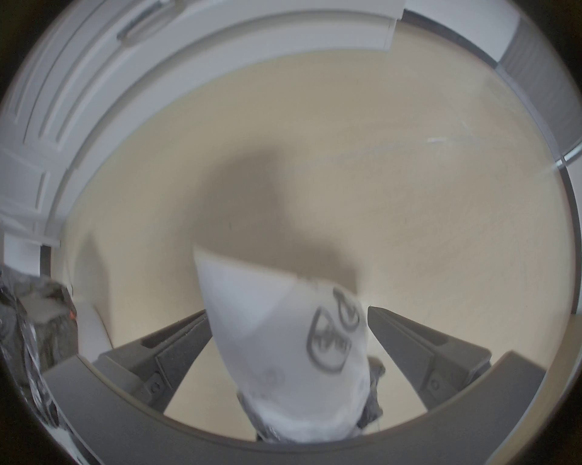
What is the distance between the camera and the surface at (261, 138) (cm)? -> 15.6 centimeters
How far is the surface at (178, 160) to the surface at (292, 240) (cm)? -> 18.2 centimeters
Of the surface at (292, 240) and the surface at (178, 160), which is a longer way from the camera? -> the surface at (178, 160)
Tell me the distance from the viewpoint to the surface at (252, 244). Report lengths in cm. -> 13.3 centimeters
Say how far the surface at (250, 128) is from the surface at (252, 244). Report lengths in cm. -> 13.7 centimeters
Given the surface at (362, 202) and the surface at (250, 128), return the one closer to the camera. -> the surface at (362, 202)
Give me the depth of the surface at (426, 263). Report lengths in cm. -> 11.4 centimeters
